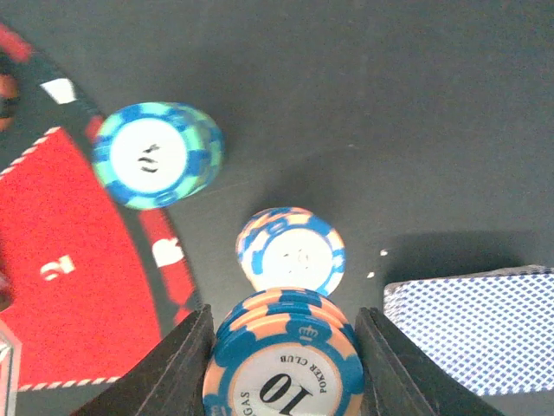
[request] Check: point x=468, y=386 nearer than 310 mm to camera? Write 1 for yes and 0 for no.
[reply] 1
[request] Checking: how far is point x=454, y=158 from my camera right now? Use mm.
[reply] 178 mm
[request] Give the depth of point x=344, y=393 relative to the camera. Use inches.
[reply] 3.3 in
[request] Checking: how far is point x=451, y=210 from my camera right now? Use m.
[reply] 0.180 m
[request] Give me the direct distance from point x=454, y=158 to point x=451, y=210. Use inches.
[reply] 1.1 in
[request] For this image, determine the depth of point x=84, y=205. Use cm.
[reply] 16.9 cm
